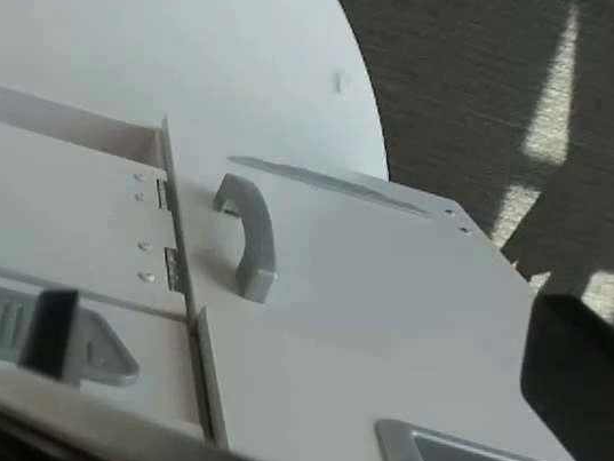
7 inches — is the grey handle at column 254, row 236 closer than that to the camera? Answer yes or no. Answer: no
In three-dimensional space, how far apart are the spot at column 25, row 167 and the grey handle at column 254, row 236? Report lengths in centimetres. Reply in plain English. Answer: From the spot at column 25, row 167 to the grey handle at column 254, row 236 it is 13.8 centimetres.
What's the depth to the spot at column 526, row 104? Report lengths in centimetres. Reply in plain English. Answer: The estimated depth of the spot at column 526, row 104 from the camera is 156.3 centimetres.
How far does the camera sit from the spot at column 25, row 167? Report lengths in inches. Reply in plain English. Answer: The spot at column 25, row 167 appears at a camera distance of 18.1 inches.
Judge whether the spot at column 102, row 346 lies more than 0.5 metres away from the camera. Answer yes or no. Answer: no
